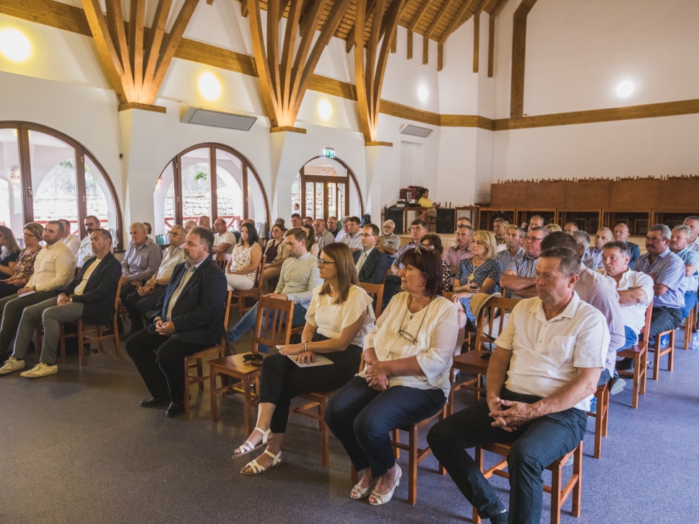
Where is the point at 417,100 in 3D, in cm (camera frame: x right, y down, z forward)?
(173, -416, 1322)

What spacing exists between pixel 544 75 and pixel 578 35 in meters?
1.18

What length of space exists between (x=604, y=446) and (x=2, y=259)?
19.8 feet

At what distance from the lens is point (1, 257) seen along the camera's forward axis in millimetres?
5692

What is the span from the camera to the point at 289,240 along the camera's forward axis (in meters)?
4.41

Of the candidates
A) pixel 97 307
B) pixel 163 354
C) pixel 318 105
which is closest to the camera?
pixel 163 354

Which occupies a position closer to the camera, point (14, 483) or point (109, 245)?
point (14, 483)

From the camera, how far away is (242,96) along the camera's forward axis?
947cm

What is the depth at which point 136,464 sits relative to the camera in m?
2.85

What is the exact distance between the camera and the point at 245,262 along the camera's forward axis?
5892mm

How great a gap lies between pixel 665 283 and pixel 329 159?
8155 mm

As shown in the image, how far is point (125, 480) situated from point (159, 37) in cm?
690

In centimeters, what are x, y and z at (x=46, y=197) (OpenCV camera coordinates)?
(-448, -96, 750)

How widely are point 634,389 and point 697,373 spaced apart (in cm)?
122

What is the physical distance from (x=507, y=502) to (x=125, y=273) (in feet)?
16.7

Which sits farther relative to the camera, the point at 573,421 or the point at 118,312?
the point at 118,312

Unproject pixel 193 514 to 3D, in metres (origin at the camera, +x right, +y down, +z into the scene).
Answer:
(-0.73, 1.18, 2.39)

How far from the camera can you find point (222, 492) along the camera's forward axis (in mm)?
2572

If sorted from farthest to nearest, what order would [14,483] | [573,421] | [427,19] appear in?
1. [427,19]
2. [14,483]
3. [573,421]

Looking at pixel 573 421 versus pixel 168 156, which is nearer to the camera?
pixel 573 421

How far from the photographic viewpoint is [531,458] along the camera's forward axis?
6.50 feet

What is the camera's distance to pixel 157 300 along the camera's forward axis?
16.8 ft

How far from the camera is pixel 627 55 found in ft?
41.1
